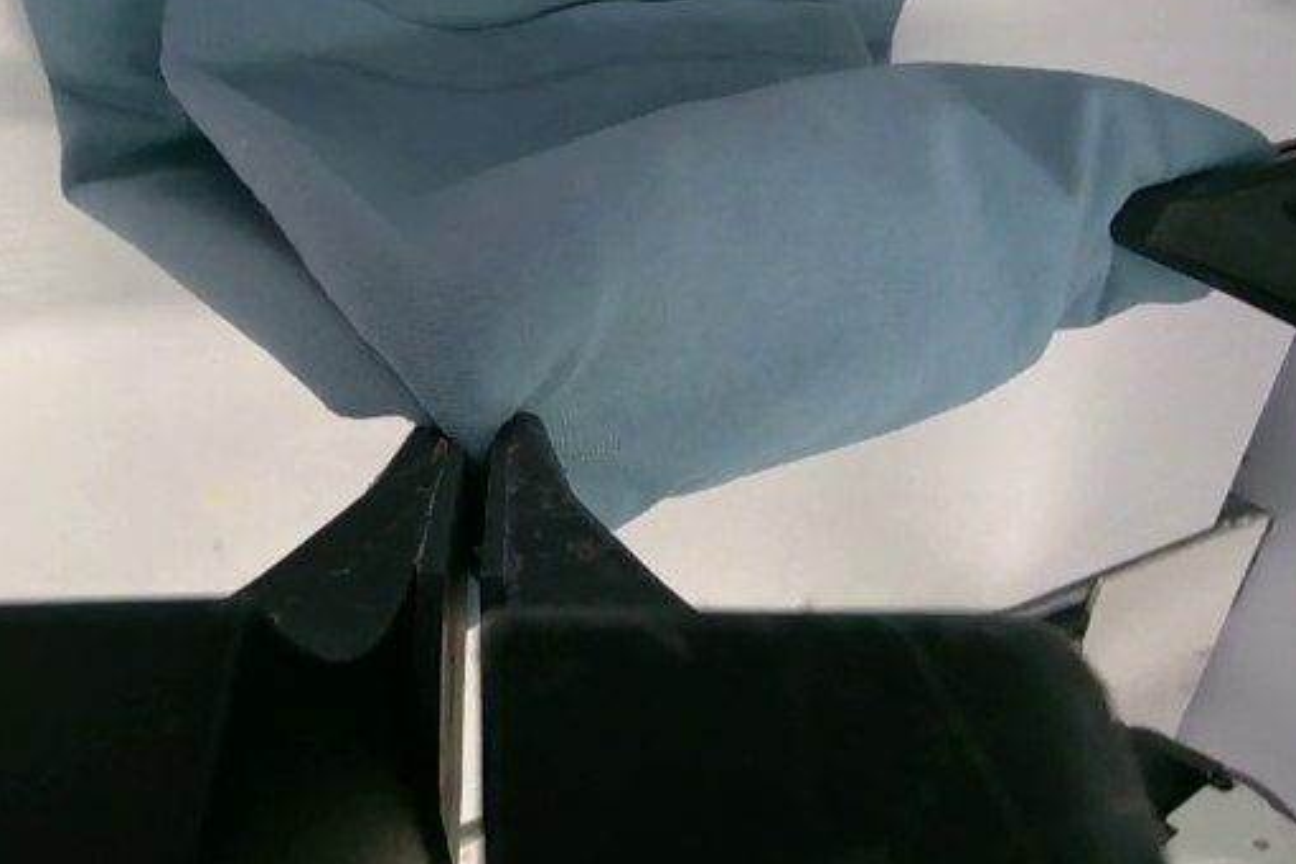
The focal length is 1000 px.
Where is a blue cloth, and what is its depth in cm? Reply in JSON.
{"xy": [463, 16], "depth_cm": 28.6}
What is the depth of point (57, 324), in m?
0.281
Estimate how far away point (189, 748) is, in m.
0.032
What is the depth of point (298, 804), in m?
0.046
